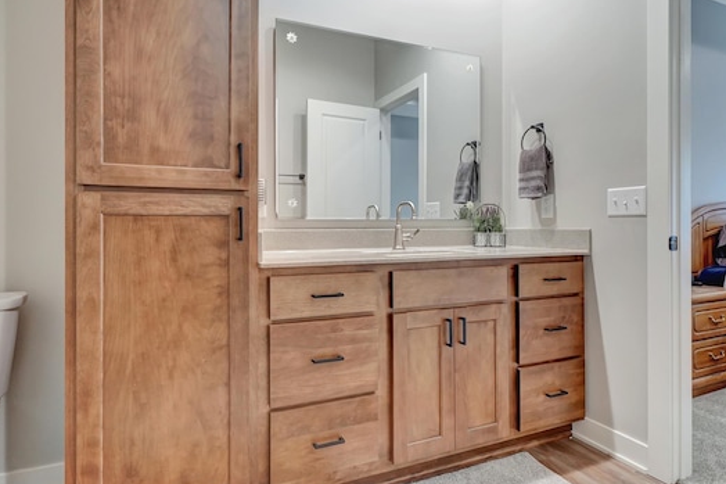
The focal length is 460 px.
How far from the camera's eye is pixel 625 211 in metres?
1.88

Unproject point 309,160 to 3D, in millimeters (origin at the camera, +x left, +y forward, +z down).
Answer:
(251, 2166, -386)

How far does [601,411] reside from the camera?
2.01 metres

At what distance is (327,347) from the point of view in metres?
1.58

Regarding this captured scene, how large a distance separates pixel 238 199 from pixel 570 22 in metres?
1.78

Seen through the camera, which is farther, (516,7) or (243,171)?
(516,7)

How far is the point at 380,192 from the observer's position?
2326 millimetres

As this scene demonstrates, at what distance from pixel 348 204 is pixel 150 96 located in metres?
1.08

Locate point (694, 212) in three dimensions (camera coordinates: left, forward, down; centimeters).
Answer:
(-253, 347, -22)

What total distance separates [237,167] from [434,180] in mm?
1260

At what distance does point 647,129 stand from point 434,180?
996mm

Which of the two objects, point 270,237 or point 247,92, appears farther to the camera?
point 270,237

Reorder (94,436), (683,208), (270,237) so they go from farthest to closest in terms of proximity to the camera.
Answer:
(270,237) > (683,208) > (94,436)

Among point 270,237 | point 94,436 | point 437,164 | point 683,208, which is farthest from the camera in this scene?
point 437,164

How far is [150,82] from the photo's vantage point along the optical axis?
4.50ft

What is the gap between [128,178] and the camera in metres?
1.35

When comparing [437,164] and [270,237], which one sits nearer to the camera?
[270,237]

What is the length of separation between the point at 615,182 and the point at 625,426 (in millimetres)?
1017

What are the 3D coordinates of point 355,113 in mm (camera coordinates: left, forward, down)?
(37, 2258, -636)

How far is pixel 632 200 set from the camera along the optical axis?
1.84 meters

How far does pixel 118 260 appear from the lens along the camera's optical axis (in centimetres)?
135

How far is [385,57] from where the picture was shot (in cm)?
230

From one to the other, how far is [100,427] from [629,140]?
84.6 inches
